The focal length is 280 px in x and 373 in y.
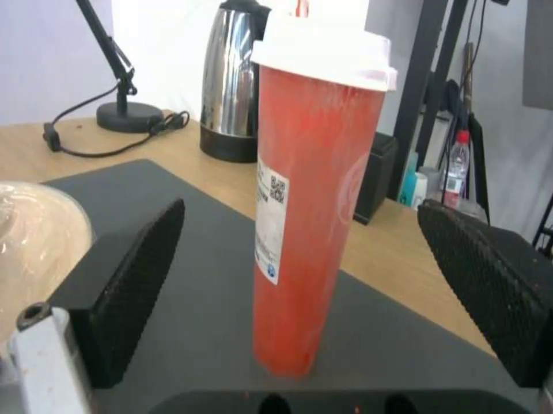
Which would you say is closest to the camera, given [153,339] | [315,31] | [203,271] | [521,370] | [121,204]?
[521,370]

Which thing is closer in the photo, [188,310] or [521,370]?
[521,370]

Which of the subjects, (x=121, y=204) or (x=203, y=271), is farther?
(x=121, y=204)

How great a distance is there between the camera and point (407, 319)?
0.297 meters

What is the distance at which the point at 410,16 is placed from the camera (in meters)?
0.749

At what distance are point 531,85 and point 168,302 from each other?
1785mm

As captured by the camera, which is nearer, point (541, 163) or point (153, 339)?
point (153, 339)

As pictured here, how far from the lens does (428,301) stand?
330 millimetres

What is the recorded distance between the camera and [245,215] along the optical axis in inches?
16.36

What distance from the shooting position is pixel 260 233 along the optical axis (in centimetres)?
19.5

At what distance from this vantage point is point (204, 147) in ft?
2.000

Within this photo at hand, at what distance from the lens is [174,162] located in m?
0.535

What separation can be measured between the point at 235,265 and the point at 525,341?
0.881ft

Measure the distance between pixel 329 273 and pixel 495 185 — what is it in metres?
2.585

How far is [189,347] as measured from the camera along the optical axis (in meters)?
0.228

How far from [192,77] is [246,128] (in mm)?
346

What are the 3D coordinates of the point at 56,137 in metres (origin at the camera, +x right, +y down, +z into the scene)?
(-0.386, -0.091, 0.484)

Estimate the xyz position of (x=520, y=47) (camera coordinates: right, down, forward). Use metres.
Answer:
(1.654, -0.818, 1.884)

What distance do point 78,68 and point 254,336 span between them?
3.415ft

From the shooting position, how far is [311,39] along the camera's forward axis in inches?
5.77

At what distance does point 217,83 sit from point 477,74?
7.445 feet

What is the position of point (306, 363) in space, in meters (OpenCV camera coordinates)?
(0.023, 0.094, 0.222)

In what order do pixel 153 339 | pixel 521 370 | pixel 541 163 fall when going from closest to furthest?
pixel 521 370
pixel 153 339
pixel 541 163
